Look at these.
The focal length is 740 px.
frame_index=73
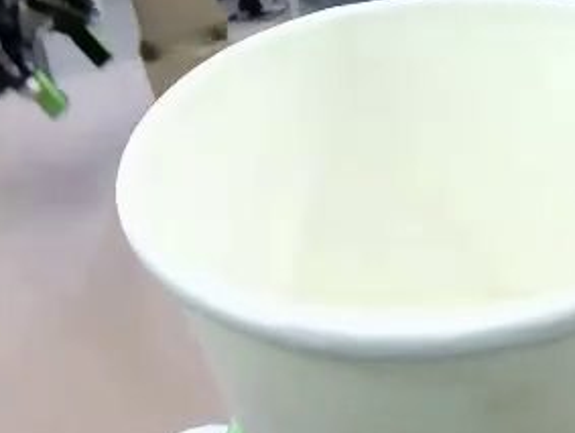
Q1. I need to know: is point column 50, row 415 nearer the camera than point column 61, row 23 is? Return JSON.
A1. {"answer": true}

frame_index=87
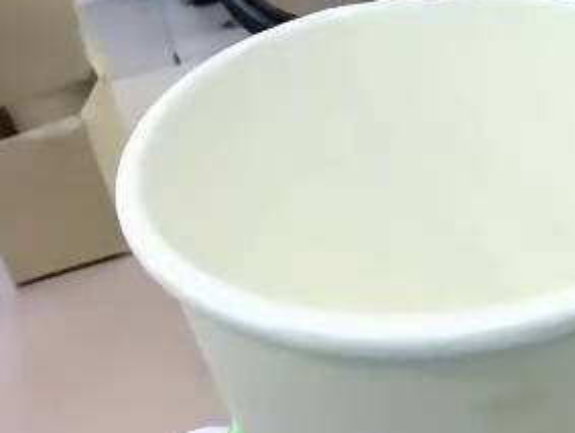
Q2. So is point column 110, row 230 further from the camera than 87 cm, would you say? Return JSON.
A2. {"answer": false}

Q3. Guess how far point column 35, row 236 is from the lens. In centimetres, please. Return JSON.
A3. {"answer_cm": 44.6}

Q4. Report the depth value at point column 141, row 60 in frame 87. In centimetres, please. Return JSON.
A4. {"answer_cm": 365.3}

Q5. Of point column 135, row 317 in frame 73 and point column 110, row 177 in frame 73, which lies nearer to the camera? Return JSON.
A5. {"answer": "point column 135, row 317 in frame 73"}

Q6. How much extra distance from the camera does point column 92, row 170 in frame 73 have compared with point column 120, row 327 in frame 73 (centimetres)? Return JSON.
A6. {"answer_cm": 23.8}

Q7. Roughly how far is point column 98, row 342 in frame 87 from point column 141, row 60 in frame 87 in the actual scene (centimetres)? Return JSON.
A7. {"answer_cm": 343.0}

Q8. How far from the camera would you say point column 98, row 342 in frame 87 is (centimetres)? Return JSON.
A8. {"answer_cm": 39.2}

